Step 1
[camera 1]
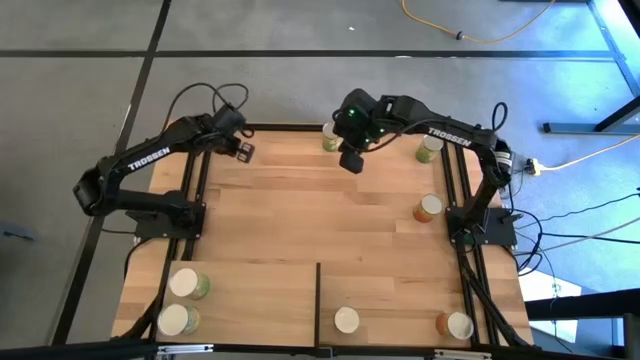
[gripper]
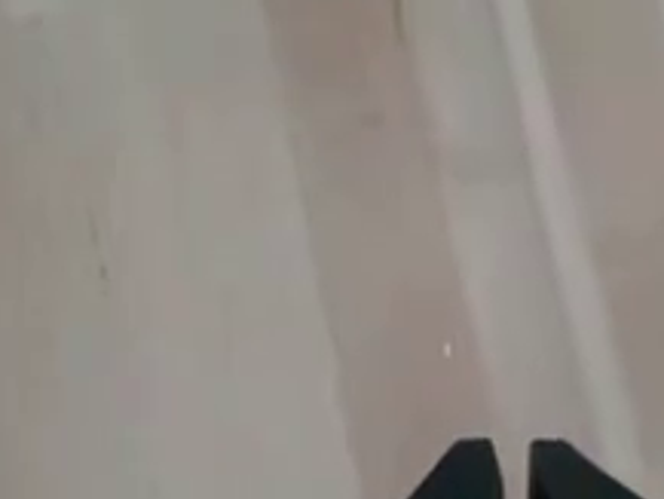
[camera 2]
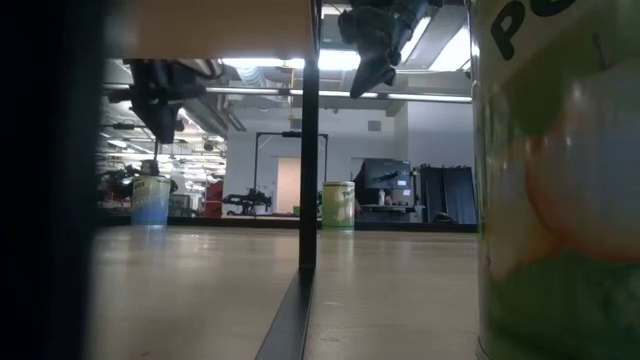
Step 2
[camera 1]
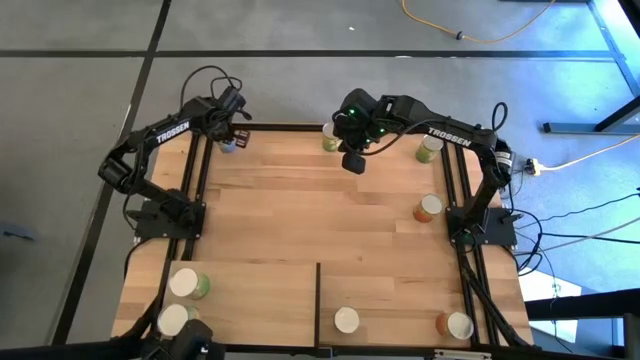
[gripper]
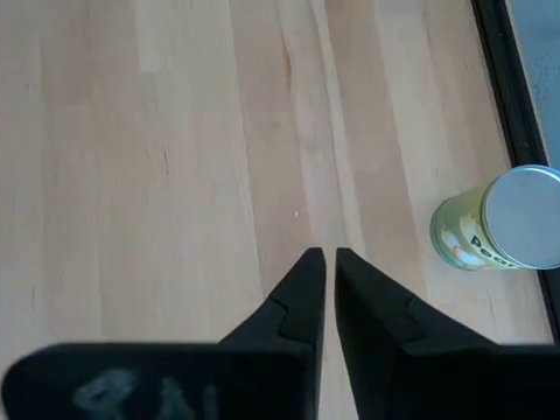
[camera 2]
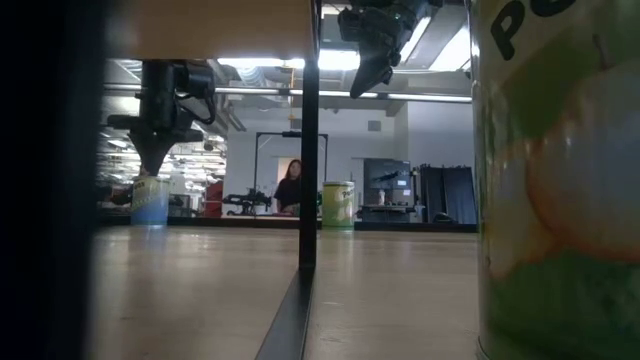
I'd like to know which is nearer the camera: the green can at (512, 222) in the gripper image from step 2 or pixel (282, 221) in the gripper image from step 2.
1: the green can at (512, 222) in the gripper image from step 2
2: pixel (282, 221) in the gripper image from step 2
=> 1
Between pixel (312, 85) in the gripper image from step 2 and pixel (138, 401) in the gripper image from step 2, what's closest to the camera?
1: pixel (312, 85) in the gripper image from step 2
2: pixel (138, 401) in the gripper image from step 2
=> 2
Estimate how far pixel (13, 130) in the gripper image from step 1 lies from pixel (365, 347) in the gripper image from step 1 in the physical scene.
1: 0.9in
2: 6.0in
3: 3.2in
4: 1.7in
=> 2
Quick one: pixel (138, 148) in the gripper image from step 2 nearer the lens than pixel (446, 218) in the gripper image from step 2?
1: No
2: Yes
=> 1
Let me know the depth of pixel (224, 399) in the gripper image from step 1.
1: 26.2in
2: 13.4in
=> 2
